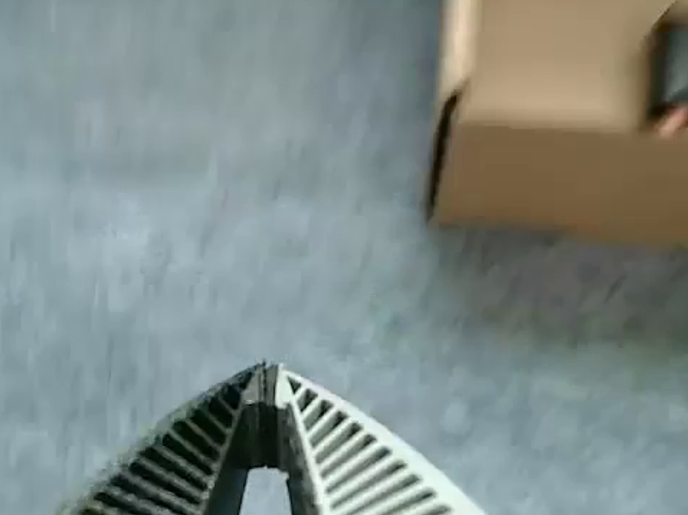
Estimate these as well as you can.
Query: distance from camera to the surface at column 153, row 61? (Unit: cm)
Result: Approx. 27.1 cm.
Query: What's the distance from my viewpoint to the surface at column 310, row 64? (Unit: cm)
Result: Approx. 26.5 cm.
Query: Camera distance of the surface at column 228, row 478? (Unit: cm)
Result: Approx. 10.2 cm.
Query: Pick the farther one: the surface at column 229, row 39 or the surface at column 206, row 275.
Result: The surface at column 229, row 39.
Query: For this photo, is the surface at column 356, row 350 or the surface at column 603, row 65 closer to the camera?
Result: The surface at column 356, row 350.
Query: Checking: how far is the surface at column 153, row 61 from the surface at column 206, row 275? (Unit: cm)
Result: Approx. 10.3 cm.
